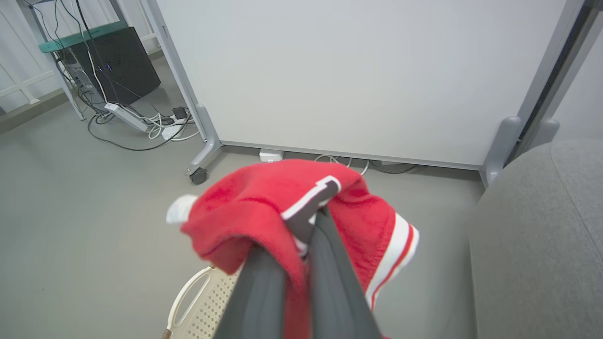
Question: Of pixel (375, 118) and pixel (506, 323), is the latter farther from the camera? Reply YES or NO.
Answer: NO

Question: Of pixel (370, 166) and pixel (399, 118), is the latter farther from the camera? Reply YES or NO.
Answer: NO

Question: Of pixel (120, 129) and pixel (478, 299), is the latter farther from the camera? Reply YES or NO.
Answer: NO

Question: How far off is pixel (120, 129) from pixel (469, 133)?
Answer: 1691 millimetres

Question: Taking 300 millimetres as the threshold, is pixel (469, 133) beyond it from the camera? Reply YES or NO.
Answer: YES

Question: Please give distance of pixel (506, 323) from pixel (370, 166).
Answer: 586 millimetres

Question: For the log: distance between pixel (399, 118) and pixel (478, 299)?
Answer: 448 millimetres

